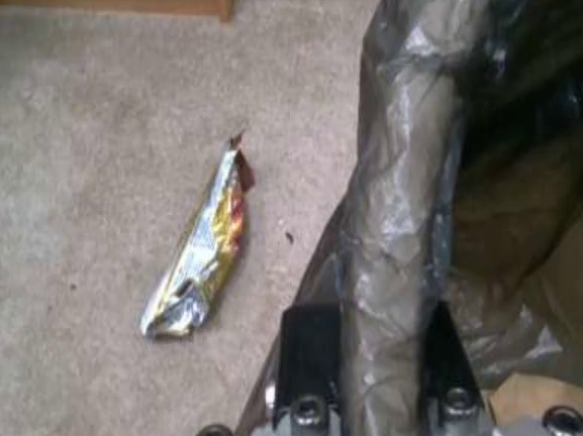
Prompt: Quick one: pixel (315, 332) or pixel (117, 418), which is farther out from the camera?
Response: Pixel (117, 418) sits farther back.

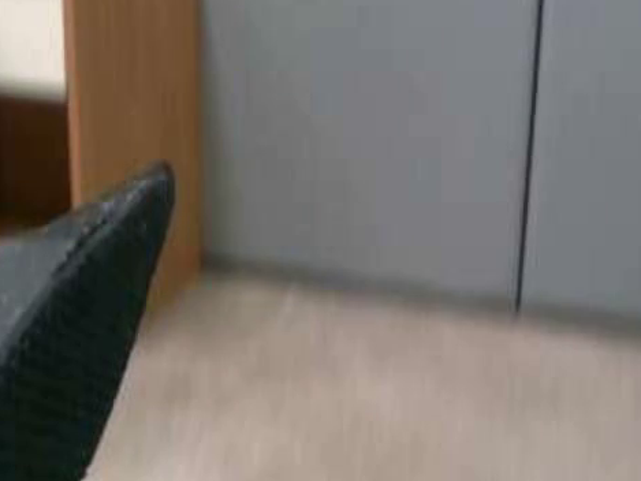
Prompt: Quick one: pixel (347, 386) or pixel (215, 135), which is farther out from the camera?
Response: Pixel (215, 135) sits farther back.

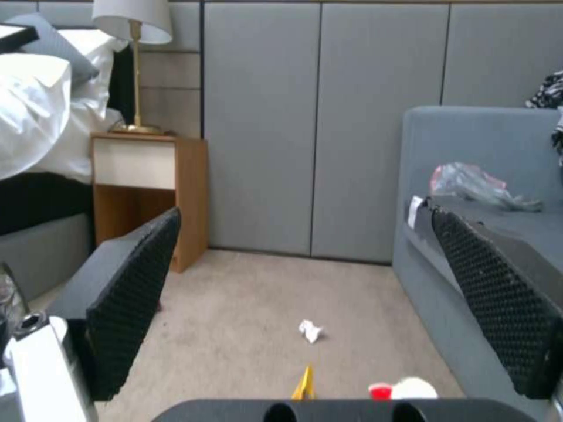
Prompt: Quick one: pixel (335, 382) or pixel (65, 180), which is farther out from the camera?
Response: Pixel (65, 180) sits farther back.

